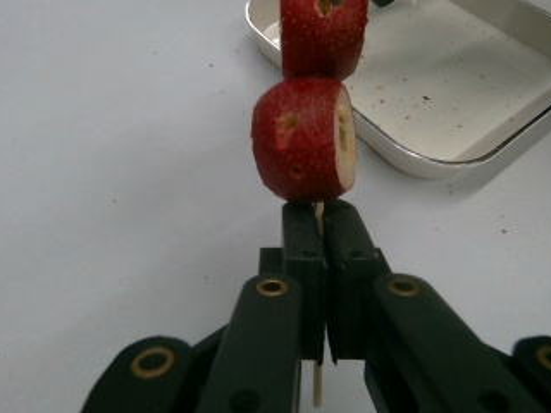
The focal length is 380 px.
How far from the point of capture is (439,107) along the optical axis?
0.614 feet

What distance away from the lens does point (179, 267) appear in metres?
0.137

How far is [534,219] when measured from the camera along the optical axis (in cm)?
15.6

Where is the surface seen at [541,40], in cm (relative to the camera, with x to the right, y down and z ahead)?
(15.5, -9.7, 21.5)

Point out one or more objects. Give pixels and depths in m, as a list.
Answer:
- thin wooden skewer (317,389): 0.089 m

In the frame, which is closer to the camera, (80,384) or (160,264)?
(80,384)

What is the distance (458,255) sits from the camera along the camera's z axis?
0.145 m

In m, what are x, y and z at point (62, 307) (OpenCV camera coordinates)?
(-0.073, 0.034, 0.127)

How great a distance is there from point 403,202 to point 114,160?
0.126 m

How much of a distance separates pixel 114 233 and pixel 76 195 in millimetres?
26

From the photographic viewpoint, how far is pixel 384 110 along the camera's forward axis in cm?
18.3

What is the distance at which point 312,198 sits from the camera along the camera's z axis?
89 mm

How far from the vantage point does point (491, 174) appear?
0.553ft

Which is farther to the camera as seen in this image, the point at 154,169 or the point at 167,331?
the point at 154,169

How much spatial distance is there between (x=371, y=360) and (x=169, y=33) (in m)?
0.207

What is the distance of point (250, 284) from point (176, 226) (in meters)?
0.084

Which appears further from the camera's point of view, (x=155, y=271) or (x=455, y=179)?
(x=455, y=179)

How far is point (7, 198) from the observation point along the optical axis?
0.150 m
